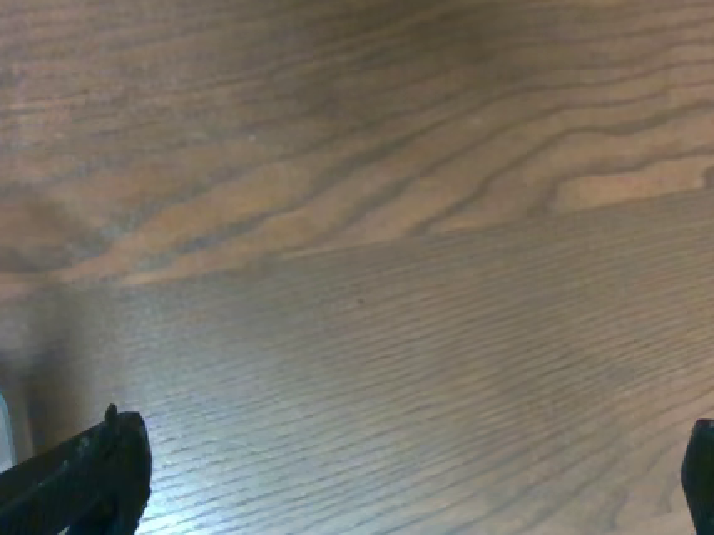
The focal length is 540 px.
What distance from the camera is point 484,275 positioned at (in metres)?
0.283

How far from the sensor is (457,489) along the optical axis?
0.917 feet

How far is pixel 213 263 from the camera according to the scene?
26.8 cm

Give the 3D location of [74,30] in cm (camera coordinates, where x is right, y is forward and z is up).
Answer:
(-12.9, 26.3, 10.9)

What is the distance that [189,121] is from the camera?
0.879 ft

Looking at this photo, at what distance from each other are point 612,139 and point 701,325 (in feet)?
0.395

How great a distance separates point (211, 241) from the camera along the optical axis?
268mm

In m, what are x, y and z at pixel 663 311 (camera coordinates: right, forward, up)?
(0.176, 0.294, -0.026)

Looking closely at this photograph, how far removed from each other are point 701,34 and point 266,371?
1.026ft

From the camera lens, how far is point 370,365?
276mm

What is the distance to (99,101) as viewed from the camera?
0.866 ft

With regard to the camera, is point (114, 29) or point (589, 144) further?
point (589, 144)

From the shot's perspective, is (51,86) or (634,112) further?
(634,112)

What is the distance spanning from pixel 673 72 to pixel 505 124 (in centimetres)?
11.1

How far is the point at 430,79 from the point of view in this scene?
0.281 metres

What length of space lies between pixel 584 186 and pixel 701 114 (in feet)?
0.294

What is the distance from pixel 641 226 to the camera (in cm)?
29.3

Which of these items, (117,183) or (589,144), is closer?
(117,183)

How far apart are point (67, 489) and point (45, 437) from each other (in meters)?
0.211

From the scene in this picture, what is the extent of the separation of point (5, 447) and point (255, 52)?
21.1 centimetres

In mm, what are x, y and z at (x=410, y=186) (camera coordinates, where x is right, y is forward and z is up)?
(28, 279, 42)
